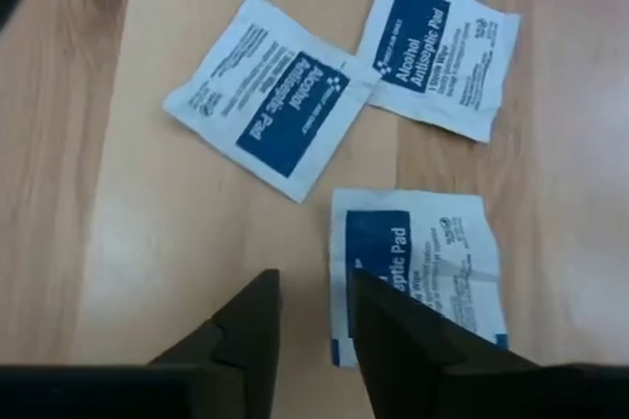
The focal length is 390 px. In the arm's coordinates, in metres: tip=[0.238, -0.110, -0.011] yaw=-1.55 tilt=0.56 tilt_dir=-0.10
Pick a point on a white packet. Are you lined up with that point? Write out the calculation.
White packet: at (271, 100)
Where the gripper would land: (315, 289)
Error right in the picture ≈ -0.013 m
Error up in the picture ≈ 0.056 m
Picture right, in the arm's axes = (cos(yaw), sin(yaw)) = (cos(-1.55), sin(-1.55)) = (0.021, -1.000)
Picture up, in the arm's axes = (-sin(yaw), cos(yaw)) = (1.000, 0.021)
Move = error right × picture right + error up × picture up = -0.013 × (0.021, -1.000) + 0.056 × (1.000, 0.021) = (0.056, 0.014) m
Target = tip + move = (0.238, -0.110) + (0.056, 0.014) = (0.294, -0.096) m
Length of the move = √(0.056² + 0.014²) = 0.058 m
Lined up (within 0.02 m)? 0.058 ≥ 0.02, so no
